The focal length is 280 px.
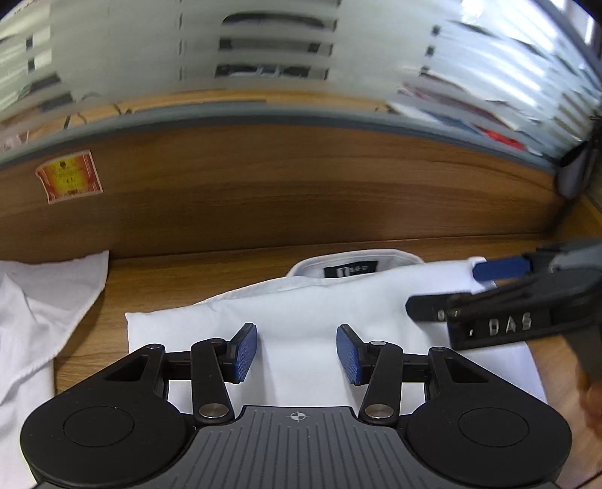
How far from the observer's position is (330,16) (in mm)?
154

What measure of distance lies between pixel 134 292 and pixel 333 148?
0.701 ft

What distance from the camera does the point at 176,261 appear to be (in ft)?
0.836

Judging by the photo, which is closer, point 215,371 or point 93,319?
point 215,371

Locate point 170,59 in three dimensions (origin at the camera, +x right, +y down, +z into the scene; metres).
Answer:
(-0.094, -0.141, 0.154)

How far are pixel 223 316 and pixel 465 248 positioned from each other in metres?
0.308

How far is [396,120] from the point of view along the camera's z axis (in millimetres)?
218

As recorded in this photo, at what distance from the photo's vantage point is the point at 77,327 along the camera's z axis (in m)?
0.186

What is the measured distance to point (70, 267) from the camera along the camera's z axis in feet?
0.730

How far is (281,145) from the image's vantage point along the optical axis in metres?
0.210

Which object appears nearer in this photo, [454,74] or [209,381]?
[209,381]

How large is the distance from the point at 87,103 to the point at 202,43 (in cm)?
10.3

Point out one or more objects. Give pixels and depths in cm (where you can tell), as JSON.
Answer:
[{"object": "folded white shirt", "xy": [301, 312]}, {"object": "wooden desk", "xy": [196, 278], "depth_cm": 24.6}]

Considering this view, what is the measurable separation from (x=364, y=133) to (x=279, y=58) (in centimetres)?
9.2

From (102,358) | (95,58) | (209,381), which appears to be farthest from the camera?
(102,358)

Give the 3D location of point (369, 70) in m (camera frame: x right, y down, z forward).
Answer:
(0.055, -0.148, 0.191)

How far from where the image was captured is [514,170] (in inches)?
10.92

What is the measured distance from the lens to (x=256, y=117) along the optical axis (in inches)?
7.51
